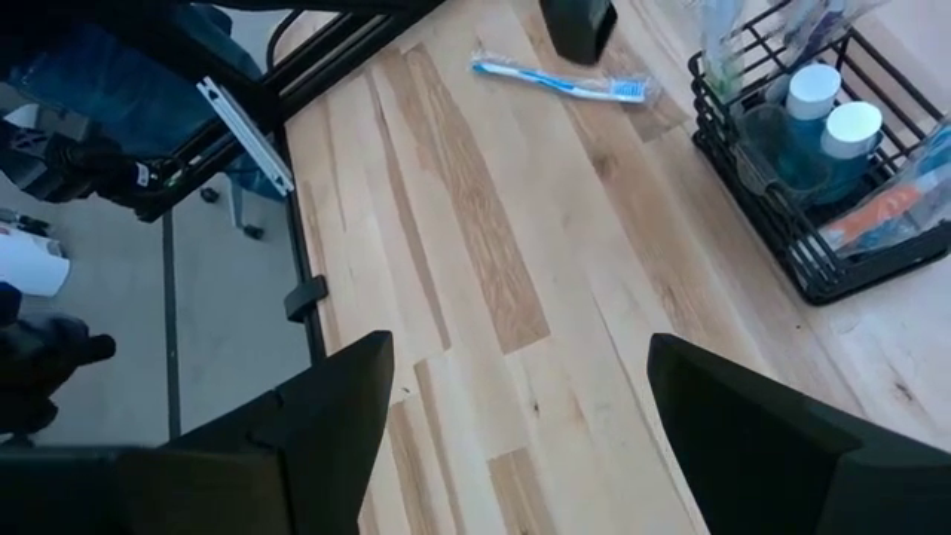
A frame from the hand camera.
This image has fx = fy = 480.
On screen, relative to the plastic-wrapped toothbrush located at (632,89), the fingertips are lower.
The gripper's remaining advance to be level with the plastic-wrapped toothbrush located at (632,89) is 13.5 in.
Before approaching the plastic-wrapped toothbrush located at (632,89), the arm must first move 4.8 in right and 2.2 in up.
